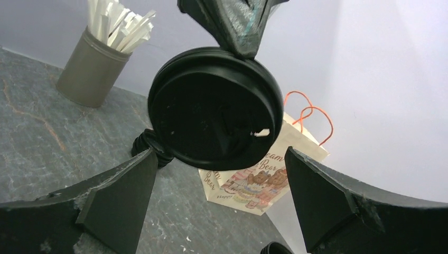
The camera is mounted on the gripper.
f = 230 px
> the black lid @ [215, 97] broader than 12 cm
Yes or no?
no
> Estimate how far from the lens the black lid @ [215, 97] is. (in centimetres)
I'd say 12.3 cm.
